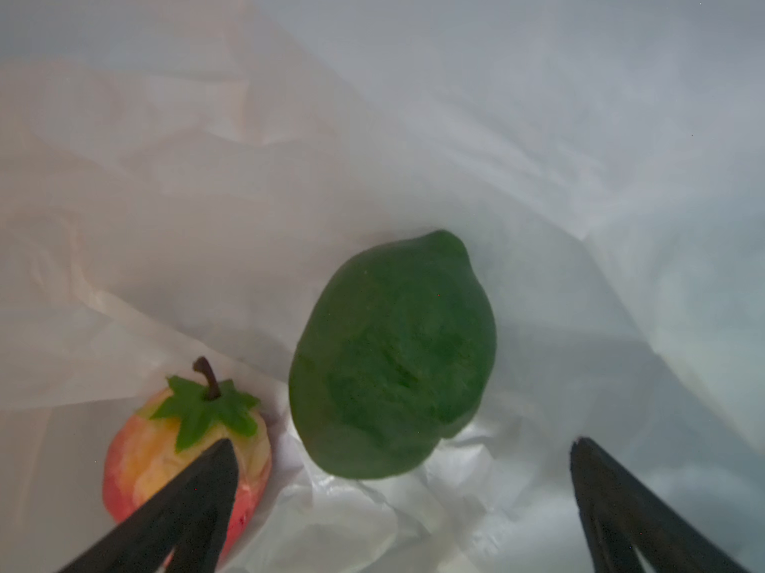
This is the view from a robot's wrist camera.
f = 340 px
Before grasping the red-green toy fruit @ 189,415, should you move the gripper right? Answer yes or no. no
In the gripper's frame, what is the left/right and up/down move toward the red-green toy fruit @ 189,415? left by 9.4 centimeters / down by 3.1 centimeters
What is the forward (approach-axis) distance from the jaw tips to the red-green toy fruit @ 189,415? about 4.0 centimeters
